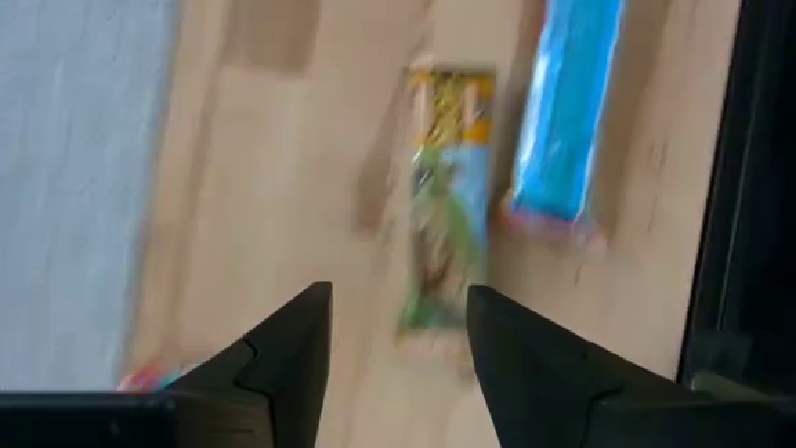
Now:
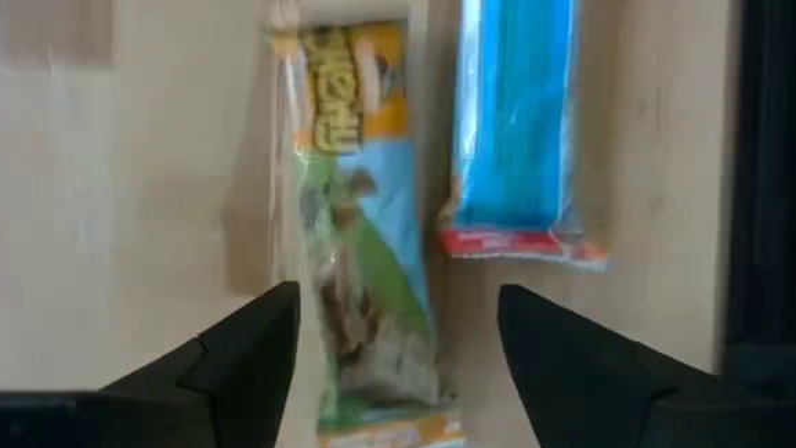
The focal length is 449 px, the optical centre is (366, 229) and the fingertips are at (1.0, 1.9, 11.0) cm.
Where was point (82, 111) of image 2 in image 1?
[283, 105]
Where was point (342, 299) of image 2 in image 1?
[429, 243]
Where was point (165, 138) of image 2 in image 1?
[331, 129]
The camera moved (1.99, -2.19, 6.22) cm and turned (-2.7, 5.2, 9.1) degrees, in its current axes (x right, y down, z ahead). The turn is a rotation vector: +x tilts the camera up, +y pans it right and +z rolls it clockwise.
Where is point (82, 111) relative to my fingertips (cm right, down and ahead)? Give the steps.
Match in image 1: (283, 105)
Lens distortion: small
With the camera's turn undone = (283, 105) rotated by (2.7, -5.2, -9.1) degrees = (218, 97)
Parallax in x = 218 - 82 = 136 px
Pixels from centre = 218 - 366 = -148 px
Depth = (focal length · move right - pixels from centre · move ahead) / parallax = (449 · 1.99 - (-148) · 6.22) / 136 = (893.51 - (-920.56)) / 136 = 1814.07 / 136 = 13.3 cm
Right of the camera = (x - centre x) · depth / focal length = (82 - 366) · 13.3 / 449 = -8.4 cm
Down from the camera = (y - centre y) · depth / focal length = (111 - 229) · 13.3 / 449 = -3.5 cm
Offset = (right, down, depth) - fingertips = (-8.4, -3.5, 13.3) - (1.0, 1.9, 11.0) = (-9.4, -5.4, 2.3) cm
Would closing now pinch that exact spot? no
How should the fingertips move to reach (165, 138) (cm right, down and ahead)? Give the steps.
Match in image 1: (331, 129)
Lens distortion: small
With the camera's turn undone = (331, 129) rotated by (2.7, -5.2, -9.1) degrees = (272, 115)
Parallax in x = 272 - 165 = 107 px
Pixels from centre = 272 - 366 = -94 px
Depth = (focal length · move right - pixels from centre · move ahead) / parallax = (449 · 1.99 - (-94) · 6.22) / 107 = (893.51 - (-584.68)) / 107 = 1478.19 / 107 = 13.8 cm
Right of the camera = (x - centre x) · depth / focal length = (165 - 366) · 13.8 / 449 = -6.2 cm
Down from the camera = (y - centre y) · depth / focal length = (138 - 229) · 13.8 / 449 = -2.8 cm
Offset = (right, down, depth) - fingertips = (-6.2, -2.8, 13.8) - (1.0, 1.9, 11.0) = (-7.2, -4.7, 2.8) cm
Would closing now pinch that exact spot? no
